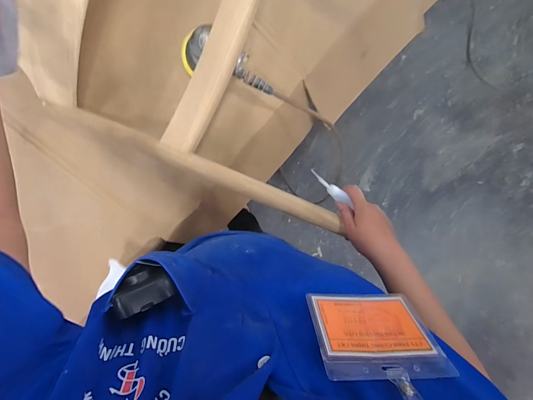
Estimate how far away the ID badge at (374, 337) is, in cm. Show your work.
Edges: (325, 369), (456, 369)
Real span ≈ 11.3 cm
Span in pixels = 456 - 325 = 131 px
Focal length ≈ 290 px
Distance = focal length · real span / span in pixels = 290 · 11.3 / 131 = 25.0 cm
